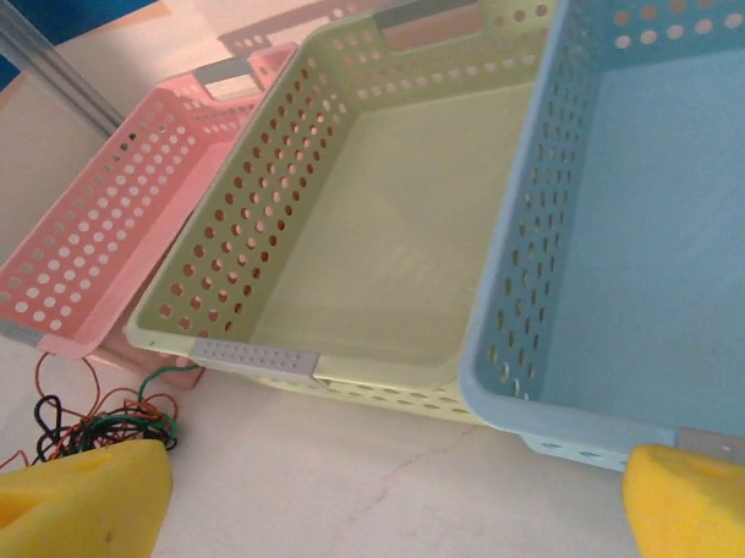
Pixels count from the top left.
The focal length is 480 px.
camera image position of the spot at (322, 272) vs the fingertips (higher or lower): higher
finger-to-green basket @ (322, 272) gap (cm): 26.2
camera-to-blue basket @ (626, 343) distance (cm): 22.7
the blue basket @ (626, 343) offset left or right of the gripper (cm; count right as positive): 11.0
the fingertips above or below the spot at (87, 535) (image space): above
